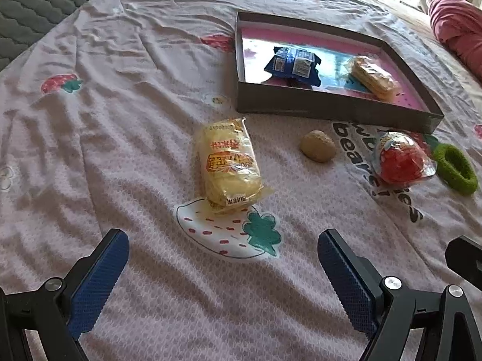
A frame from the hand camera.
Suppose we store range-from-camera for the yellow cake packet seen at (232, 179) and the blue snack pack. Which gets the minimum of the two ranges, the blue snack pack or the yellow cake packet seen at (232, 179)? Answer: the yellow cake packet
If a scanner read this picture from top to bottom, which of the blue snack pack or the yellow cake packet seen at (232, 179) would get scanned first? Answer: the blue snack pack
